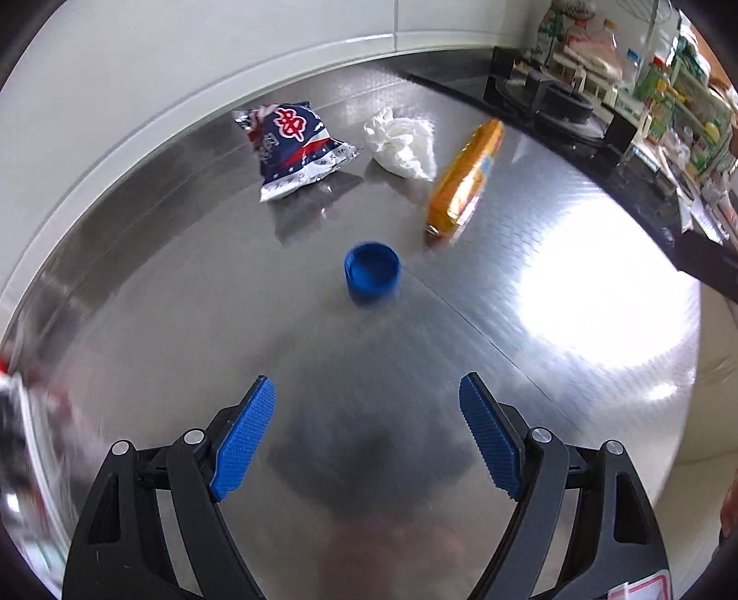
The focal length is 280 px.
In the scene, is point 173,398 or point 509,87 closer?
point 173,398

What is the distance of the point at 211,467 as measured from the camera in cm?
6.1

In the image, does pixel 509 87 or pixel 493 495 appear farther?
pixel 509 87

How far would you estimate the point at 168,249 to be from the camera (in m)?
0.192

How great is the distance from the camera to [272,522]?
4.41 inches

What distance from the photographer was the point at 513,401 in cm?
13.9

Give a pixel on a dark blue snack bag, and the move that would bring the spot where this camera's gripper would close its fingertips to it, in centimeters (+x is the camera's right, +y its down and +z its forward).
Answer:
[295,148], offset (-5.1, -14.6, 4.6)

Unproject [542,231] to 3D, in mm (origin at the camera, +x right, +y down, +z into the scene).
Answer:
(142, -58, 193)

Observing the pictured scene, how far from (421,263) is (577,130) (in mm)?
347

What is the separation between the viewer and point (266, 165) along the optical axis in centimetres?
18.1

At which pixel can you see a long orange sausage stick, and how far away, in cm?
(466, 180), 18.8 cm

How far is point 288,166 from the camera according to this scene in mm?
180

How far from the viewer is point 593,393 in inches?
5.36

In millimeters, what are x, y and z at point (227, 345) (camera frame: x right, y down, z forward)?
(-85, 26, 157)

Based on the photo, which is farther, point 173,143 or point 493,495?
point 173,143

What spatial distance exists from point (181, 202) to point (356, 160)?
0.566 ft

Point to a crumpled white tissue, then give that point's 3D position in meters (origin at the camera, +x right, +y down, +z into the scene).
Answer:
(401, 143), at (0.028, -0.128, 0.201)

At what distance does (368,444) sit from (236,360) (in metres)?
0.089

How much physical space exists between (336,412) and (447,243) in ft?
0.425

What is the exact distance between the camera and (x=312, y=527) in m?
0.112

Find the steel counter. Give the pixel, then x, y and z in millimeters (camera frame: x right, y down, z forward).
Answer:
[531,323], at (104, 13, 159)

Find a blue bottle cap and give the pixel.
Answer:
(371, 273)
